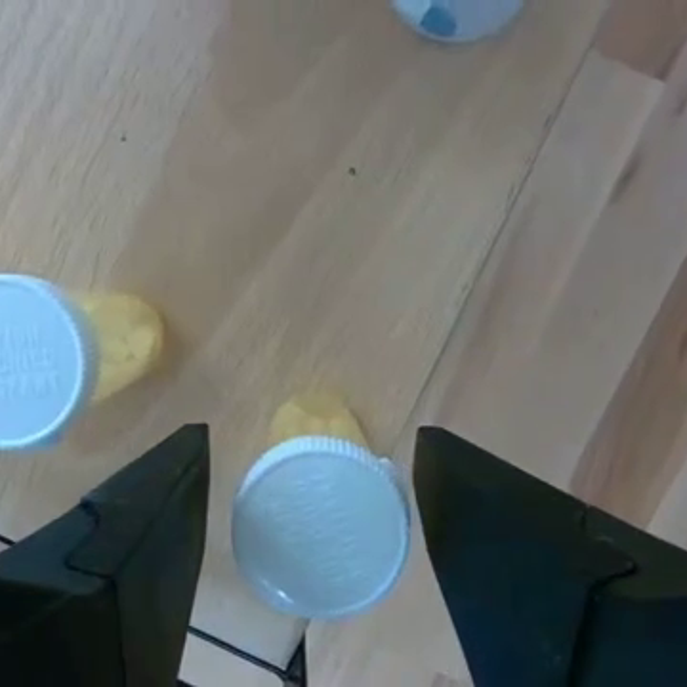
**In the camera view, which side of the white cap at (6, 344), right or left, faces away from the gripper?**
left

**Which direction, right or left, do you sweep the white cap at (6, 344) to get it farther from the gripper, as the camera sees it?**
left

